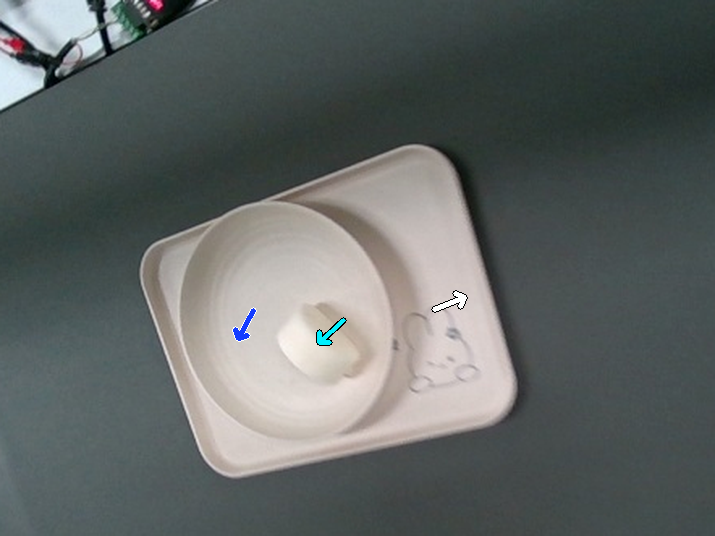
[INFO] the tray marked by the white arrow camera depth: 47.6cm.
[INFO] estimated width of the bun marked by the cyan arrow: 6.5cm.
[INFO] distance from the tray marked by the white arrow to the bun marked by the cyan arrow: 11.9cm.
